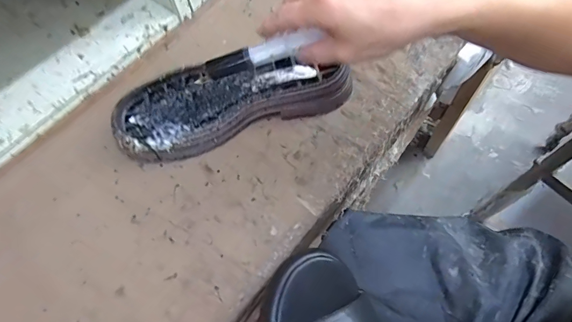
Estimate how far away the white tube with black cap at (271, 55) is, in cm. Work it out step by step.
Edge pixels: (205, 70), (323, 33)
Physical size ≈ 11.6 cm
Size in the image = √((323 − 205)² + (70 − 33)²) = 124 px
Focal length ≈ 370 px
Distance = focal length × physical size / size in the image = 370 × 11.6 / 124 = 34.6 cm
